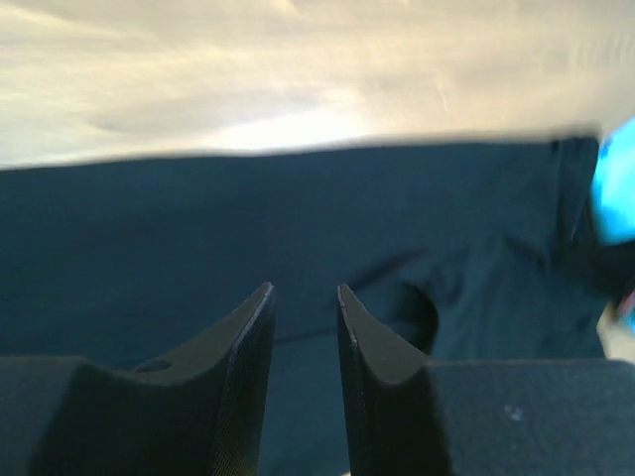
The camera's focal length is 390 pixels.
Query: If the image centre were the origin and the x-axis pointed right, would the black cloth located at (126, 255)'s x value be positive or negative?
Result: Negative.
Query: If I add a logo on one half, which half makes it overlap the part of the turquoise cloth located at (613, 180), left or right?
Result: Right.
